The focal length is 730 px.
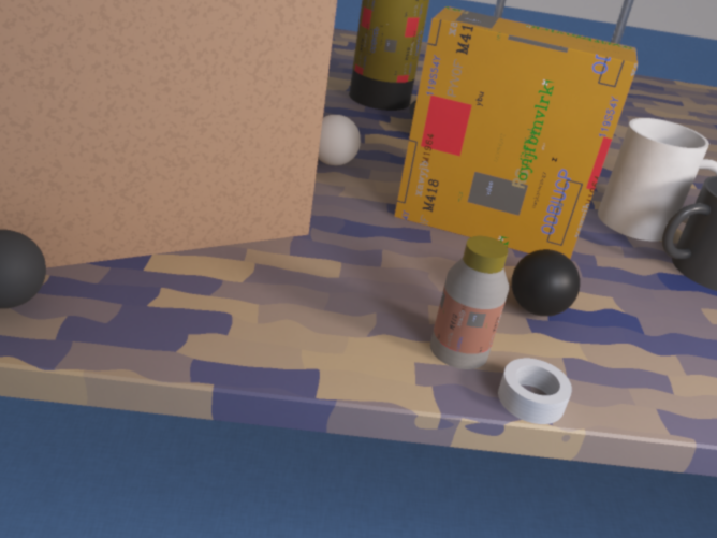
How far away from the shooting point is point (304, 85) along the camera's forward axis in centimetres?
59.4

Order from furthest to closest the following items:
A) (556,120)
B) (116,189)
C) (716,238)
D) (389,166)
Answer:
(389,166), (716,238), (556,120), (116,189)

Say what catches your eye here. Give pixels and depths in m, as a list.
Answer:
- box [511,130]: 0.656 m
- ball [1,269]: 0.496 m

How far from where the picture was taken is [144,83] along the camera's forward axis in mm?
534

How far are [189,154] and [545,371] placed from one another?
32.3 cm

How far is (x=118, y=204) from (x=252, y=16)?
0.591 feet

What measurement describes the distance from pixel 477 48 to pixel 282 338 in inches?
11.96

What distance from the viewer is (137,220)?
1.943 ft

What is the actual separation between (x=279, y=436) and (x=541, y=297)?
33.03 inches

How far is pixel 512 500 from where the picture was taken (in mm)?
1273

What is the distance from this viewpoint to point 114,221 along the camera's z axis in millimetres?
583

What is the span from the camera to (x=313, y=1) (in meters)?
0.559

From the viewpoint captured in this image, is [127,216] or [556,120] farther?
[556,120]

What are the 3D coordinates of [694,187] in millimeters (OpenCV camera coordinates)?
(429, -104, 919)

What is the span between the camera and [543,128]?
64.6 cm

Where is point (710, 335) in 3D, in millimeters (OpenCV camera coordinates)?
(308, 58, 633)

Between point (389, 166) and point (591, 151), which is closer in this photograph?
point (591, 151)

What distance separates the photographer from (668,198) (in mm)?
745
